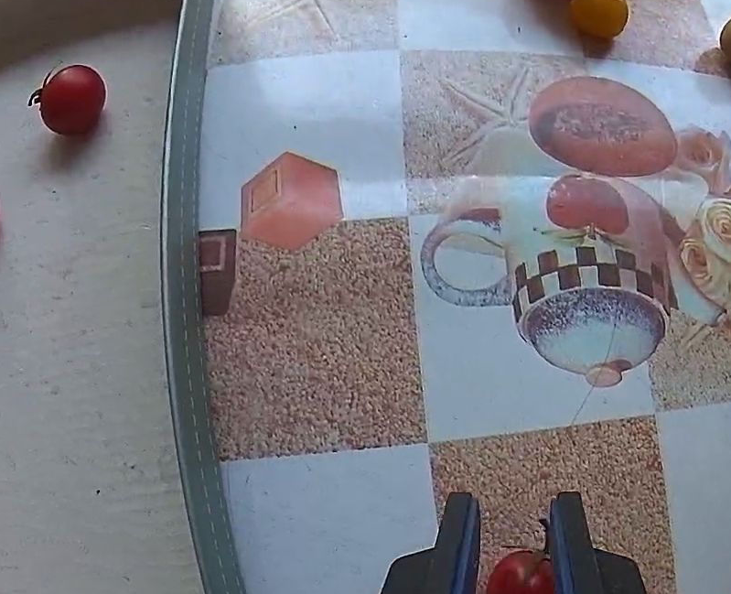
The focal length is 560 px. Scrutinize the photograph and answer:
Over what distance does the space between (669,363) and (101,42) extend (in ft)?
0.75

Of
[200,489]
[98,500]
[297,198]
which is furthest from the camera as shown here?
[297,198]

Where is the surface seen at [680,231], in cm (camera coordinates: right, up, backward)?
(9.7, 2.3, -15.7)

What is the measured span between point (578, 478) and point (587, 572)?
0.218ft

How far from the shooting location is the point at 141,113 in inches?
6.75

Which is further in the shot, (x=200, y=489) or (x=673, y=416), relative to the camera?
(x=673, y=416)

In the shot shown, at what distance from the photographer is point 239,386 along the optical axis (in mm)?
148

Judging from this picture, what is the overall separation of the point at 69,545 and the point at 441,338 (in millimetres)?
120

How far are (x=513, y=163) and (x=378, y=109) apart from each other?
0.05 metres

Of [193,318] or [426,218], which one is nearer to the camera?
[193,318]

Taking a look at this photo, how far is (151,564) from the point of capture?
130 mm

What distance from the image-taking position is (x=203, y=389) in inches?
5.40

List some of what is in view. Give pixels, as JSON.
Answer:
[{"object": "white tray", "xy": [6, 470]}]

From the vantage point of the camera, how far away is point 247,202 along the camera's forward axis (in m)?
0.16

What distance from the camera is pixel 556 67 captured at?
0.18 metres

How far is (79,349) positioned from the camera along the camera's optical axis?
0.482 ft

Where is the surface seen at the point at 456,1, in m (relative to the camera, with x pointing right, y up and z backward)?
(0.027, 0.110, -0.187)

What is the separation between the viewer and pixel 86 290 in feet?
0.50
